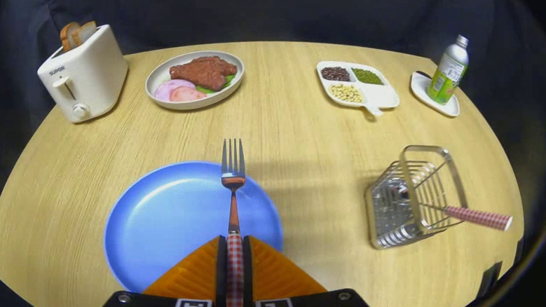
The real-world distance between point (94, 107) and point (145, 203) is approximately 0.254 meters.
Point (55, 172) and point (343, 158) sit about 0.473 meters from each other.
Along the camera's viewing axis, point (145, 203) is 0.244 meters out.
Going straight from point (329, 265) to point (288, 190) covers 0.116 meters.
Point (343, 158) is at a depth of 0.311 meters.
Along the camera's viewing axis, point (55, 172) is 0.263 meters out.
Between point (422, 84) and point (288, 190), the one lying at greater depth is point (422, 84).
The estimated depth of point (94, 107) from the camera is 0.323 meters.
